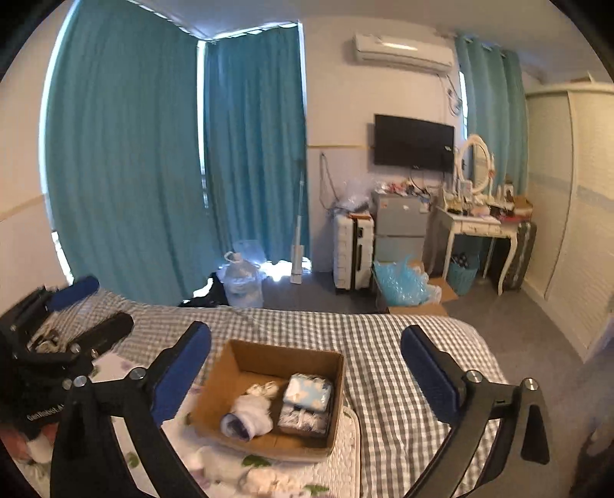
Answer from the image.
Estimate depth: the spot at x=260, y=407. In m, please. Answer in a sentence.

The camera is 0.35 meters from the spot at x=260, y=407.

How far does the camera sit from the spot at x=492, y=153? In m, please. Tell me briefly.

1.48 meters or so.

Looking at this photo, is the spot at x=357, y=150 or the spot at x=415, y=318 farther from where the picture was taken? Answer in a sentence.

That's the spot at x=357, y=150.

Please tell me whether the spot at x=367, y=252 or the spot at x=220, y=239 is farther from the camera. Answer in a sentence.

My answer is the spot at x=220, y=239.

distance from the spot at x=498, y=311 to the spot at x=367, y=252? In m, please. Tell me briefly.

Somewhere around 1.26 meters.

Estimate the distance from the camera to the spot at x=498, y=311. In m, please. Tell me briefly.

Looks like 1.43 meters.

